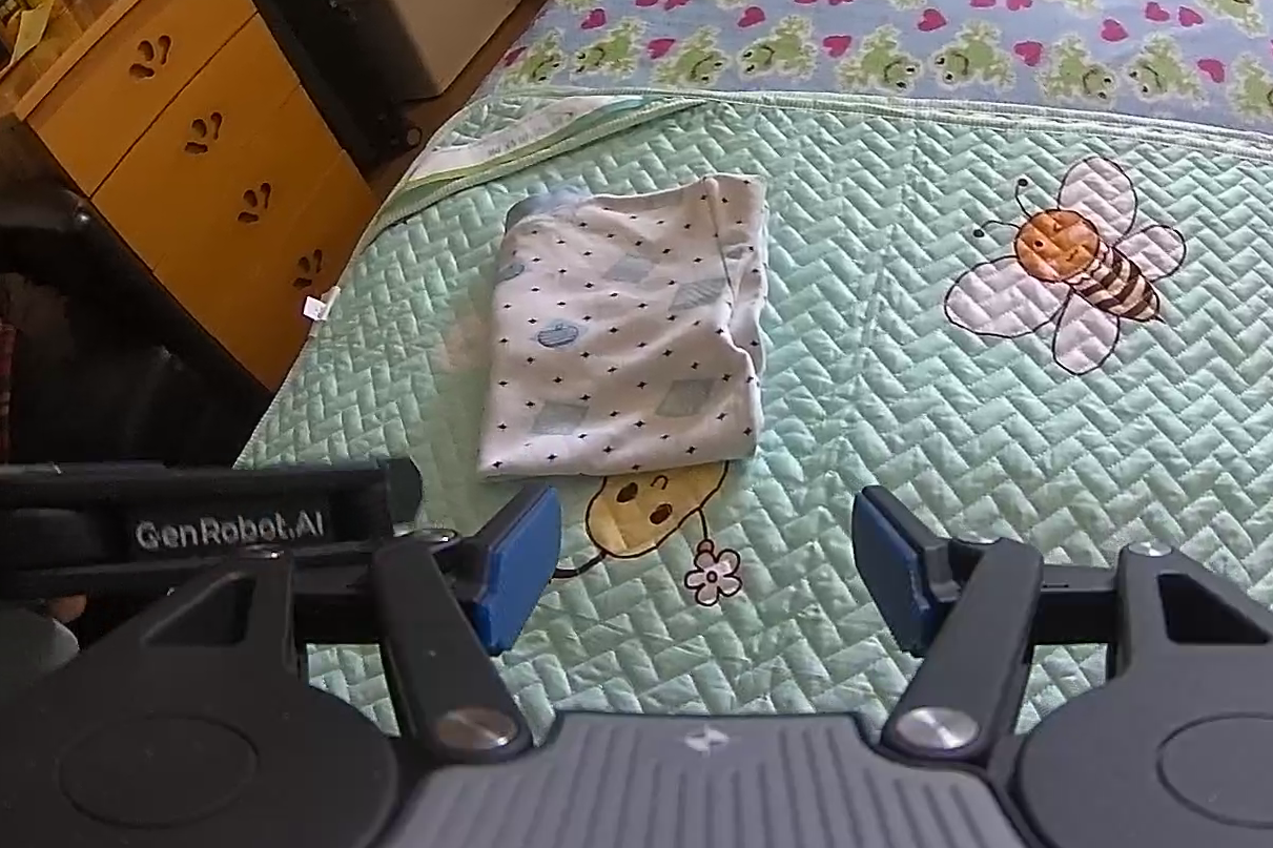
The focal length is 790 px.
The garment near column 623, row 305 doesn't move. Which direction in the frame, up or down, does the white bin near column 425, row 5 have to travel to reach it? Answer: down
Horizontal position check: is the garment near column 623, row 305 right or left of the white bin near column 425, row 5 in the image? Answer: right
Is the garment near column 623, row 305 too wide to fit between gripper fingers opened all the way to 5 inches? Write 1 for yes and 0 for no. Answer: 1
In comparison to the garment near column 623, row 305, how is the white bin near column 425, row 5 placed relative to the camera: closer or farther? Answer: farther
